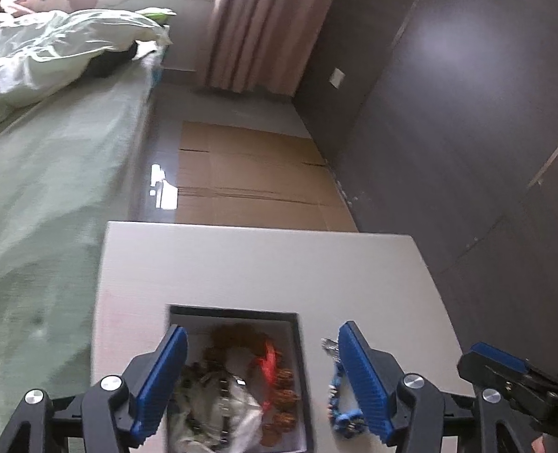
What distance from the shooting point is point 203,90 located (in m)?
1.523

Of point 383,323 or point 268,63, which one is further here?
point 268,63

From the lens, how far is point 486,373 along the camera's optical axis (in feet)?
0.397

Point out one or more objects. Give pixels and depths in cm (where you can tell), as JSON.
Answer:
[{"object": "white table", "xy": [255, 267], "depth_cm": 31.1}, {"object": "blue bracelet", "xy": [341, 408]}, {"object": "black open box", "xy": [306, 398], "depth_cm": 18.2}, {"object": "dark wardrobe wall", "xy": [497, 118]}]

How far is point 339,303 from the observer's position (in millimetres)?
316

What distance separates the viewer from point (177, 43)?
130.5 centimetres

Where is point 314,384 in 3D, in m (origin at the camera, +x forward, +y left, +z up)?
(0.243, -0.036, -0.150)

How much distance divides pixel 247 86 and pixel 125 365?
1.620 meters

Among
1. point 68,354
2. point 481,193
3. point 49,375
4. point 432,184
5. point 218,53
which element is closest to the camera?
point 49,375

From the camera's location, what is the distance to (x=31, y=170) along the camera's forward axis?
11.24 inches

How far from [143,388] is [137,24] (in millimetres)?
780

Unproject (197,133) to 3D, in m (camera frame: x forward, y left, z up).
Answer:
(1.221, 0.362, 0.427)

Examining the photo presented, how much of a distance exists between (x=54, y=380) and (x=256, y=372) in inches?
6.96

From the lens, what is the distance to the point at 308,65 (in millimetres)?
1529

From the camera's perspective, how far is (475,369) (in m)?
0.127

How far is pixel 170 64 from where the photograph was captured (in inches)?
55.01

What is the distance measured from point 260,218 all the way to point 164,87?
3.524 feet

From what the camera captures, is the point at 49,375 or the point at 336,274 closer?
the point at 49,375
